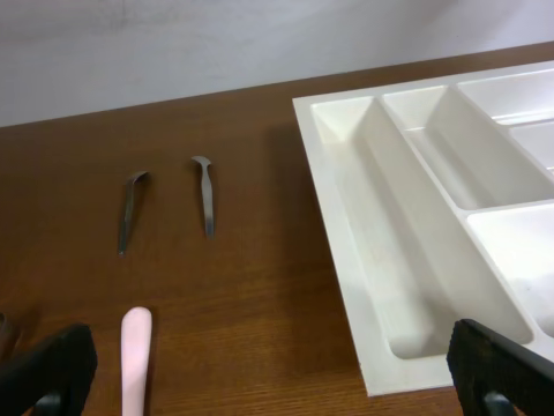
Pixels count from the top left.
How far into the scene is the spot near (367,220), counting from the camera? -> 34 cm.
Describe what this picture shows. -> A brown wooden table holds a white divided tray, some thin dark utensils and a pink-handled item, with black gripper tips at the lower edge.
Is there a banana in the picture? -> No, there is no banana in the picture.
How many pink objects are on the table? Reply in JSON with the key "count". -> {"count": 1}
